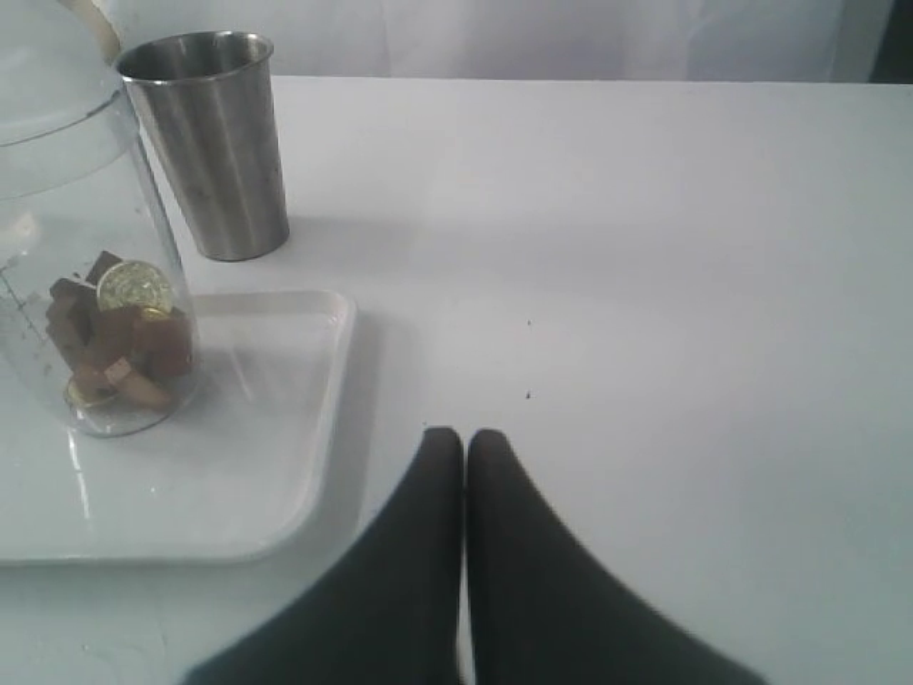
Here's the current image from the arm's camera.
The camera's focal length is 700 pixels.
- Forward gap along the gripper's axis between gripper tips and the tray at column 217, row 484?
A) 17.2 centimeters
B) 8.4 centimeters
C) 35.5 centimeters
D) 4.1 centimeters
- A
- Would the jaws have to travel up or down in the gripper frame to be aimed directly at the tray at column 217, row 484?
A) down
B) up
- A
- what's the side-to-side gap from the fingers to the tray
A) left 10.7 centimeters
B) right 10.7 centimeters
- A
